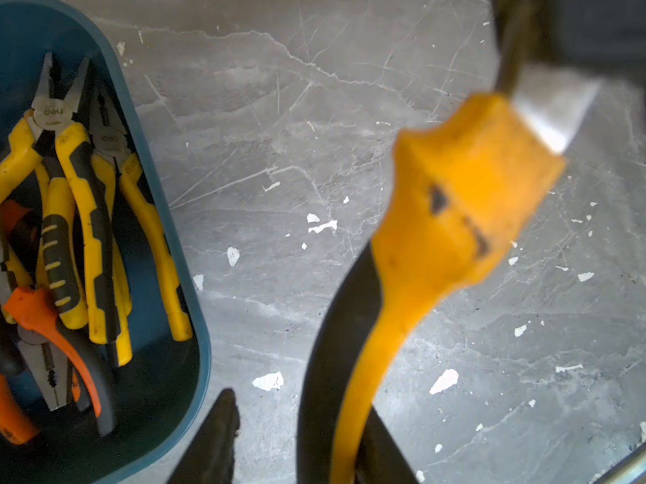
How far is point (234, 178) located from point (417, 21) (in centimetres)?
20.4

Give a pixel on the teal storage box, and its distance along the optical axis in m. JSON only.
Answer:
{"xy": [145, 421], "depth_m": 0.190}

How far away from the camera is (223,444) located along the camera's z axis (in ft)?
0.258

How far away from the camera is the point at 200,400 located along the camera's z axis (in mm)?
167

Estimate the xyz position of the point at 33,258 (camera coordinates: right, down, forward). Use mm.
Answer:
(-174, 9, 179)

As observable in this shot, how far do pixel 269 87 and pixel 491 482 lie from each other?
33.7 centimetres

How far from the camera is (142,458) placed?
0.158 metres

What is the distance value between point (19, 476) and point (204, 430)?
18.7 cm

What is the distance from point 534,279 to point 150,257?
0.309 meters

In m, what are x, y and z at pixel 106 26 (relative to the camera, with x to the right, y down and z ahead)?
(-0.162, -0.152, 0.221)

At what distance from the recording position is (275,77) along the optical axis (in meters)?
0.251

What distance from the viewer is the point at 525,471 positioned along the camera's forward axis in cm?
29.1

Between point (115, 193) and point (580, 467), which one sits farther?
point (580, 467)

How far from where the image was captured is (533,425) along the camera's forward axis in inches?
11.59

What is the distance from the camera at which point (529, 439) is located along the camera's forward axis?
29.3 centimetres

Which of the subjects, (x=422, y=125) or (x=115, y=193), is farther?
(x=422, y=125)

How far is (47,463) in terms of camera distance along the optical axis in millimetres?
181

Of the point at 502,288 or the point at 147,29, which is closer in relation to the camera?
the point at 147,29
